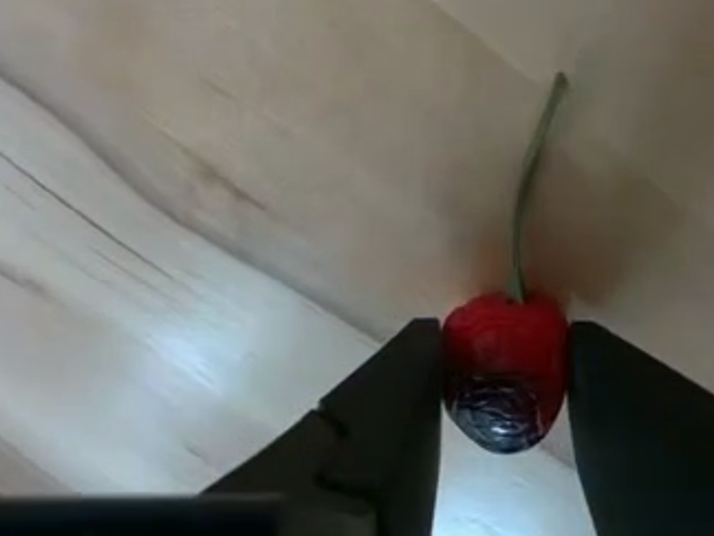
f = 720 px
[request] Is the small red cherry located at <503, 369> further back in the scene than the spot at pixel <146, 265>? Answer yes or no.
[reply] No
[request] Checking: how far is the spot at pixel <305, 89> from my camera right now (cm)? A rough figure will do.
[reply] Around 10 cm.
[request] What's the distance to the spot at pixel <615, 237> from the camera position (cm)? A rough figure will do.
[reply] Roughly 10 cm.
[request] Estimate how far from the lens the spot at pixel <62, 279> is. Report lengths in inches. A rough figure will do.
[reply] About 6 in from the camera.
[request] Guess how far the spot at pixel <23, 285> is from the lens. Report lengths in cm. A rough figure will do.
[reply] Roughly 15 cm.
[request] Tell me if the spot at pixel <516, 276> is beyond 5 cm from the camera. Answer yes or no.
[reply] Yes
